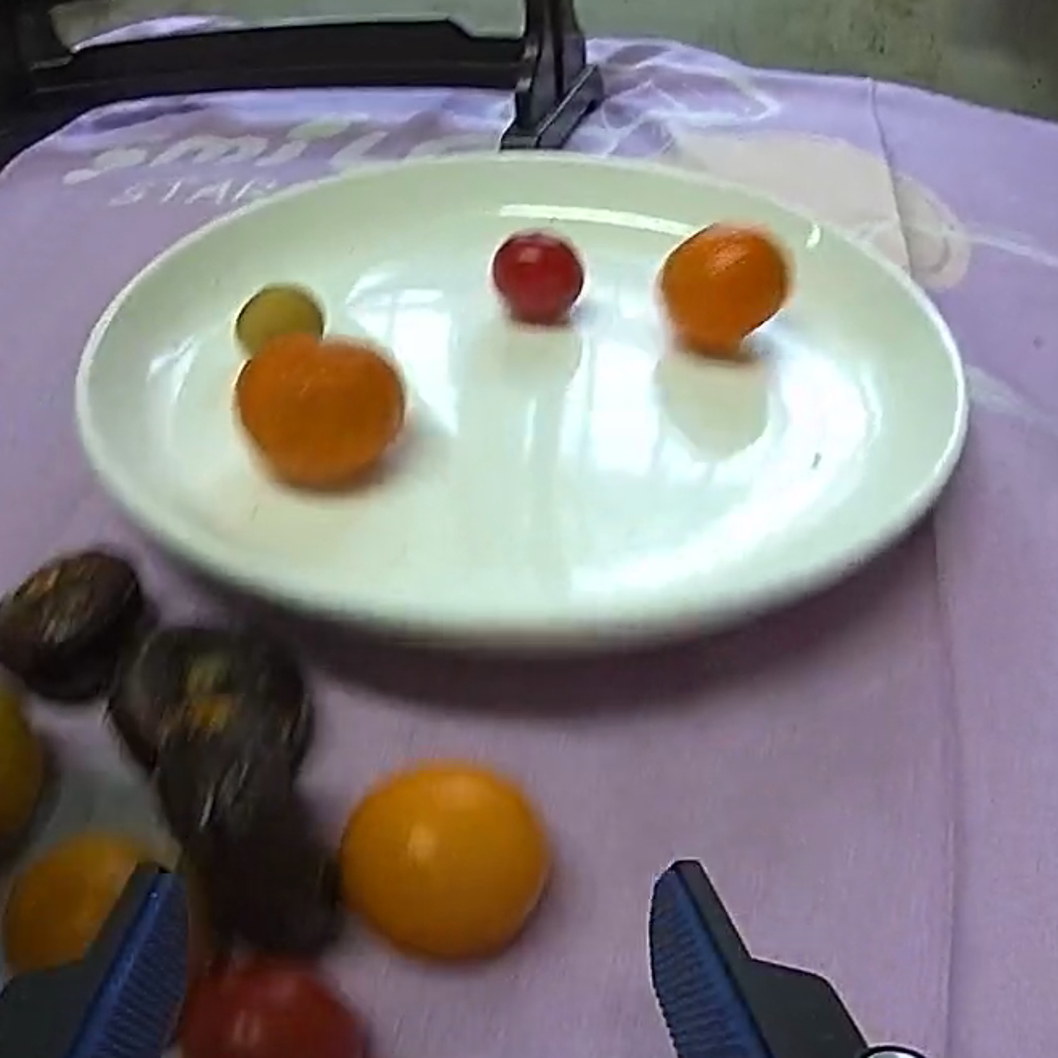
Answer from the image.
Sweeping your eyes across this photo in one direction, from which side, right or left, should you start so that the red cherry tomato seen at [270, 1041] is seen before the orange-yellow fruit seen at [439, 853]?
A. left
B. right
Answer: A. left
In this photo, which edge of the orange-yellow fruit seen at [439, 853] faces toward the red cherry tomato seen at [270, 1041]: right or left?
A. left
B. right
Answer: A. left
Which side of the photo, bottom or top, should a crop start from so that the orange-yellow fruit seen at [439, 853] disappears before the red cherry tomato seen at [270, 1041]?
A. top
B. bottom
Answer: A. top
